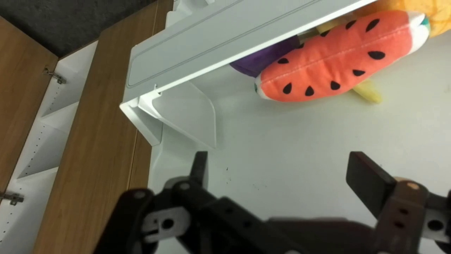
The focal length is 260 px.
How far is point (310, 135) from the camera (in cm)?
32.8
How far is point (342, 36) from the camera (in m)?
0.21
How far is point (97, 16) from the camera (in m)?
1.38
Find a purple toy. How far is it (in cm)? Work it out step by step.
Pixel: (255, 62)
Edges: (239, 71), (298, 46)
Size in the image = √((298 - 239)² + (71 - 46)²) = 64 px
True size ≈ 6.7 cm
Distance from the camera = focal length · true size / size in the image = 260 · 6.7 / 64 = 27.2 cm
